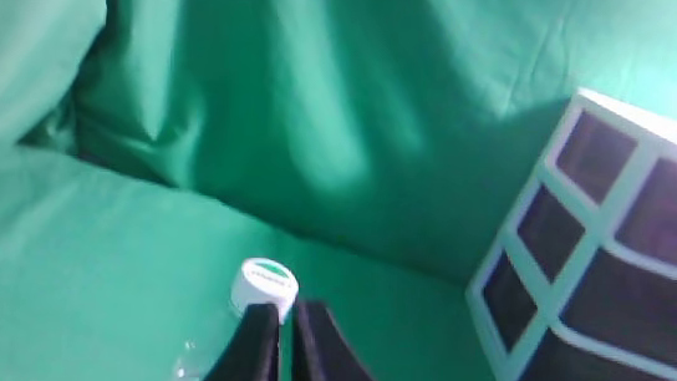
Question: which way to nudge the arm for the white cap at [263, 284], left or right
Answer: Left!

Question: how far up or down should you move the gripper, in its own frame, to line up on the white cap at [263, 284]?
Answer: Down by 3 in.

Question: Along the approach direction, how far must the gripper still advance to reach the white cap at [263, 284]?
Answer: Roughly 6 in.

